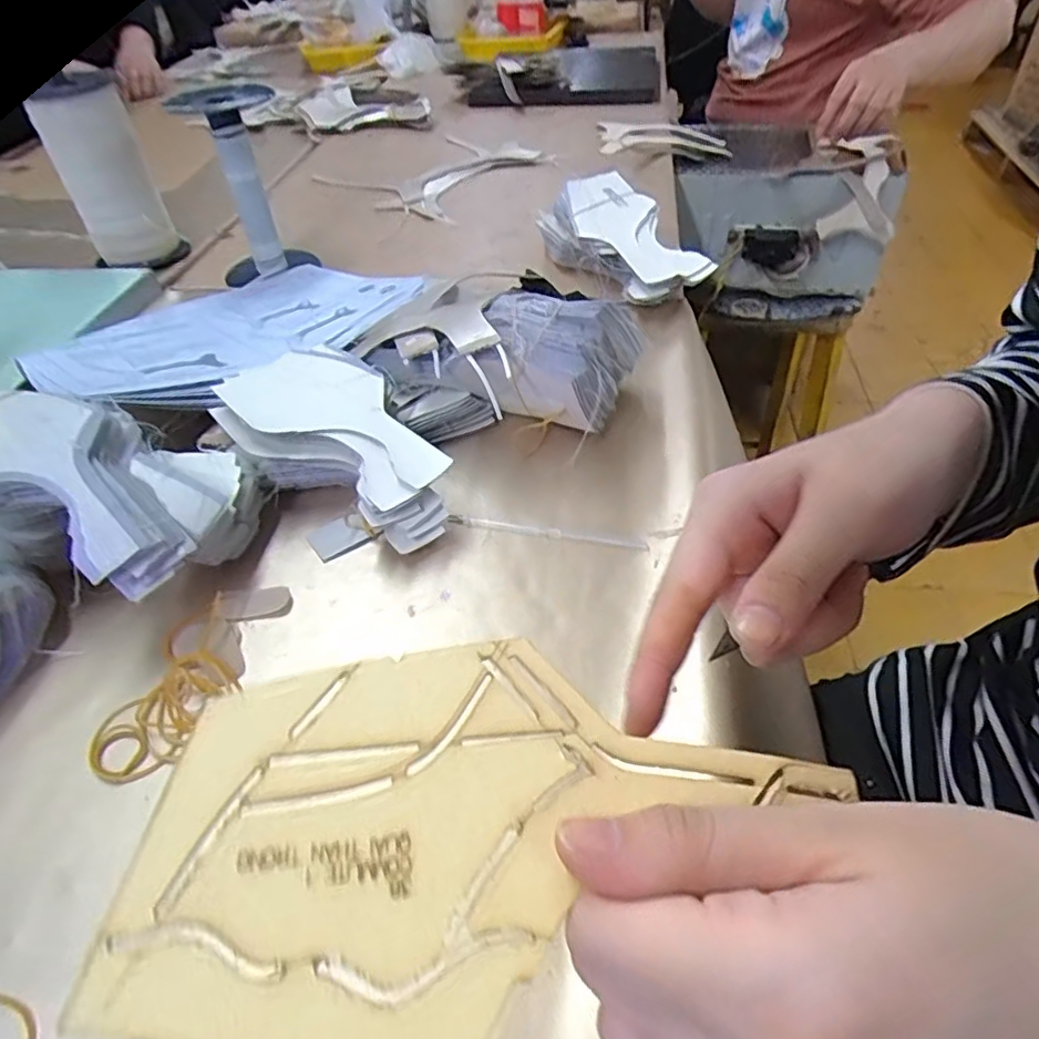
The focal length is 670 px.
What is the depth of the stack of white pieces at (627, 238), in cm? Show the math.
Edges: (566, 182), (696, 286)
Actual size ≈ 15.5 cm
Size in pixels = √((696 - 566)² + (286 - 182)²) = 166 px
Distance from the camera = focal length × actual size / size in pixels = 670 × 15.5 / 166 = 62.6 cm
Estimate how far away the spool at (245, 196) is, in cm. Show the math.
Edges: (216, 84), (267, 277)
Actual size ≈ 19.5 cm
Size in pixels = √((267 - 216)² + (277 - 84)²) = 200 px
Distance from the camera = focal length × actual size / size in pixels = 670 × 19.5 / 200 = 65.3 cm
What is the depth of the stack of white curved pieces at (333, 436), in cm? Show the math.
Edges: (214, 387), (446, 519)
Actual size ≈ 17.6 cm
Size in pixels = √((446 - 214)² + (519 - 387)²) = 267 px
Distance from the camera = focal length × actual size / size in pixels = 670 × 17.6 / 267 = 44.2 cm
